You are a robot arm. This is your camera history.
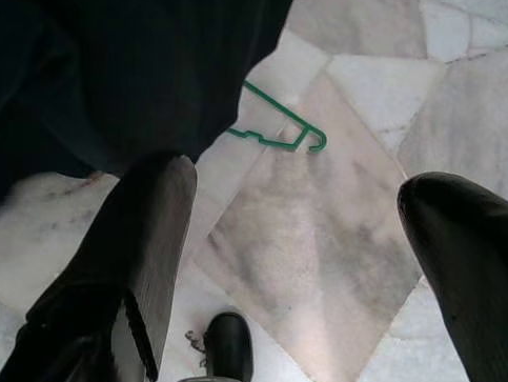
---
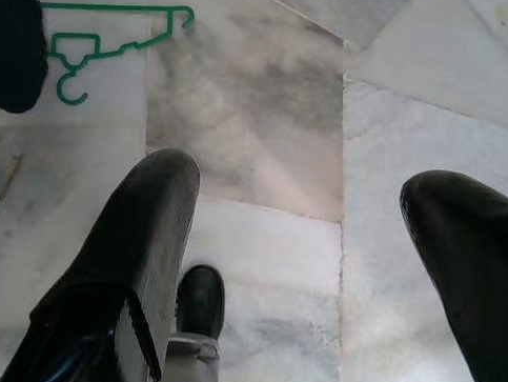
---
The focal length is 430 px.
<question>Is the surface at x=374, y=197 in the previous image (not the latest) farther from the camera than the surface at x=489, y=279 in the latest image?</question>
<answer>Yes.</answer>
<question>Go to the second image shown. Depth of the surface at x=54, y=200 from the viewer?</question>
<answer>63.8 centimeters.</answer>
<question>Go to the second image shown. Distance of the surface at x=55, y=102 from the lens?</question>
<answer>65.0 centimeters.</answer>
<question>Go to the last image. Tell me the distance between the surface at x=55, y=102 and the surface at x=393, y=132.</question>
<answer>52.8 centimeters.</answer>
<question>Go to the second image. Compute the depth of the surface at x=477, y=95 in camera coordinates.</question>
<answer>69.1 centimeters.</answer>
